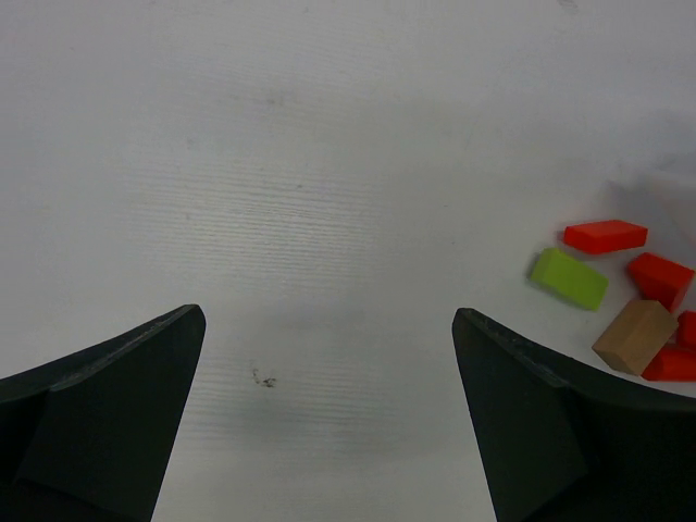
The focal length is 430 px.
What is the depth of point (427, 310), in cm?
29.3
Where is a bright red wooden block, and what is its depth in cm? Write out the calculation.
Pixel: (603, 236)
Opposite edges: (565, 242), (648, 231)
Span in pixels = sqrt((648 - 565)**2 + (242 - 231)**2) = 84 px
Actual span ~ 5.6 cm
Depth = focal length * actual span / span in pixels = 430 * 5.6 / 84 = 28.7 cm
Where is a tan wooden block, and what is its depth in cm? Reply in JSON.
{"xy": [644, 326], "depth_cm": 29.2}
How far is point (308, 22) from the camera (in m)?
0.29
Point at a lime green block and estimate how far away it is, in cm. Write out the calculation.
Pixel: (559, 272)
Opposite edges: (537, 260), (603, 296)
Span in pixels = sqrt((603 - 537)**2 + (296 - 260)**2) = 75 px
Actual span ~ 5.3 cm
Depth = focal length * actual span / span in pixels = 430 * 5.3 / 75 = 30.4 cm
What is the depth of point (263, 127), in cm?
28.2
